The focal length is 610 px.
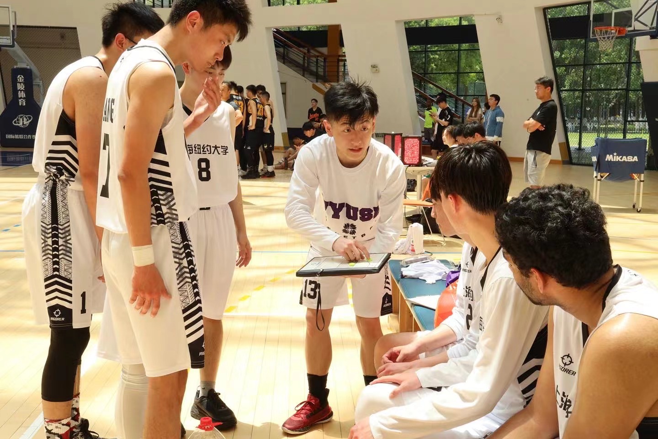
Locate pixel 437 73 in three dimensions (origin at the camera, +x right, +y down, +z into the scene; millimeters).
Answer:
(4058, -5466, 23078)

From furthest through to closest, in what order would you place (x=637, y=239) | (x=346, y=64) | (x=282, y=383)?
(x=346, y=64), (x=637, y=239), (x=282, y=383)

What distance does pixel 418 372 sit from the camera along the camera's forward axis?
6.32 feet

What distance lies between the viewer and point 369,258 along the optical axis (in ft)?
8.57

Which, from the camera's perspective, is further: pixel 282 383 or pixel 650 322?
pixel 282 383

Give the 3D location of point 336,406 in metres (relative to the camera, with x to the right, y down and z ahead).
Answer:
(0.04, 0.93, 3.04)

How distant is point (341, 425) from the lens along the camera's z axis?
2.86 m

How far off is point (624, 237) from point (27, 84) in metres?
15.6

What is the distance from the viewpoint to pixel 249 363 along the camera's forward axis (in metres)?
3.56

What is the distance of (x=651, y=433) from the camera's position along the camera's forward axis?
1243 mm

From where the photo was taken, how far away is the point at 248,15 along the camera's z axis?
199cm

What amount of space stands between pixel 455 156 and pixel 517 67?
14.6 metres

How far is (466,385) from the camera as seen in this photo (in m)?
1.67

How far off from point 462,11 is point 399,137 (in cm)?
893

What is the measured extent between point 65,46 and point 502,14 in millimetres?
14863

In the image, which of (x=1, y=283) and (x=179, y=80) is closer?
(x=1, y=283)

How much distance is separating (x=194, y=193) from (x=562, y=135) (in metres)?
15.7

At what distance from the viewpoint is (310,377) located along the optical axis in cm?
294

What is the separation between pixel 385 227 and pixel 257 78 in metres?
16.2

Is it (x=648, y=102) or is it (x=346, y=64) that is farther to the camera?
(x=346, y=64)

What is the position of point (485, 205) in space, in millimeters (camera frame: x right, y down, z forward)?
(465, -42, 1831)

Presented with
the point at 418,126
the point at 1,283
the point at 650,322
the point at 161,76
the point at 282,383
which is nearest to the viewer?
the point at 650,322

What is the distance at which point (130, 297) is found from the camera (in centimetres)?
177
